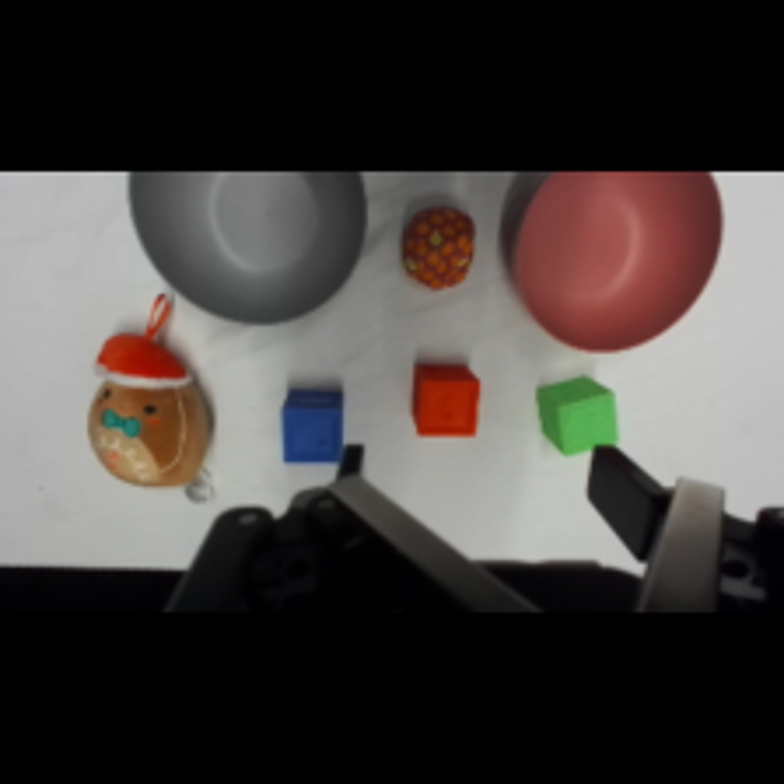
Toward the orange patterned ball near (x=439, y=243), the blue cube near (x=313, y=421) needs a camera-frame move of 11.1 centimetres right, 14.8 centimetres up and 4.7 centimetres back.
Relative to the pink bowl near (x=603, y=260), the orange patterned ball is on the left in the image.
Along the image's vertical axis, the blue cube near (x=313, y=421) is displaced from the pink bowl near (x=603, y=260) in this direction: down.
